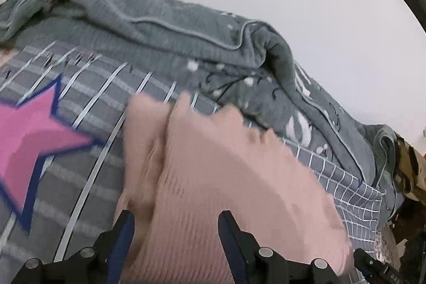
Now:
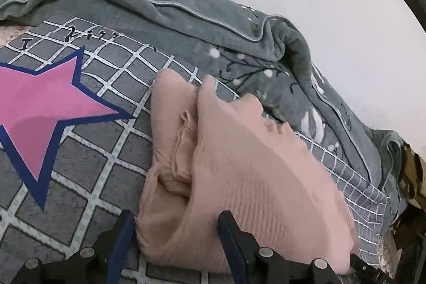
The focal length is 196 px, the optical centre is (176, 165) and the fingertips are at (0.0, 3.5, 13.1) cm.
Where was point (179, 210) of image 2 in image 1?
[145, 233]
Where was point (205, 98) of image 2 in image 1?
[176, 118]
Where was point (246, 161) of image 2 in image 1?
[216, 178]
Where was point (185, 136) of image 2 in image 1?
[153, 161]
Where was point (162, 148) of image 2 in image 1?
[132, 175]
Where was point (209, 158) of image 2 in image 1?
[175, 181]
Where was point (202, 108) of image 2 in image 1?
[172, 129]
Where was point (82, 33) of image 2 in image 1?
[59, 61]
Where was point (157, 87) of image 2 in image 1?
[130, 112]
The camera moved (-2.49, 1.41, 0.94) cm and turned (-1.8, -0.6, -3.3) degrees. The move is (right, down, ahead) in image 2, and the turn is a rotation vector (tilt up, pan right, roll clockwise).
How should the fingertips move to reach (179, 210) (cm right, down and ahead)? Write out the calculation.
Same point in image 1: (145, 233)
Lens distortion: small
Without the rotation = (145, 233) rotated by (1.8, 0.6, 3.3) degrees = (144, 224)
Shift in x = 144 − 179 = -35 px
Pixels from centre = 144 − 176 = -32 px
Depth = (focal length × move right − pixels from centre × move ahead) ÷ shift = (196 × (-2.49) − (-32) × 0.94) ÷ (-35) = (-488.04 − (-30.08)) ÷ (-35) = -457.96 ÷ (-35) = 13.1 cm
Right of the camera = (x − centre x) × depth ÷ focal length = (179 − 176) × 13.1 ÷ 196 = 0.2 cm
Down from the camera = (y − centre y) × depth ÷ focal length = (210 − 165) × 13.1 ÷ 196 = 3.0 cm
From the fingertips = (right, down, depth) − fingertips = (0.2, 3.0, 13.1) − (0.0, 3.5, 13.1) = (0.2, -0.5, 0.0) cm
Between the fingers? yes
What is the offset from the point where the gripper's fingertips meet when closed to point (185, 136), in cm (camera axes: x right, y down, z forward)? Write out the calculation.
Same point in image 1: (153, 161)
Lens distortion: small
Without the rotation = (153, 161) rotated by (1.8, 0.6, 3.3) degrees = (155, 154)
Shift in x = 155 − 185 = -30 px
Pixels from centre = 155 − 176 = -21 px
Depth = (focal length × move right − pixels from centre × move ahead) ÷ shift = (196 × (-2.49) − (-21) × 0.94) ÷ (-30) = (-488.04 − (-19.74)) ÷ (-30) = -468.3 ÷ (-30) = 15.6 cm
Right of the camera = (x − centre x) × depth ÷ focal length = (185 − 176) × 15.6 ÷ 196 = 0.7 cm
Down from the camera = (y − centre y) × depth ÷ focal length = (136 − 165) × 15.6 ÷ 196 = -2.3 cm
From the fingertips = (right, down, depth) − fingertips = (0.7, -2.3, 15.6) − (0.0, 3.5, 13.1) = (0.7, -5.8, 2.5) cm
Between the fingers? no
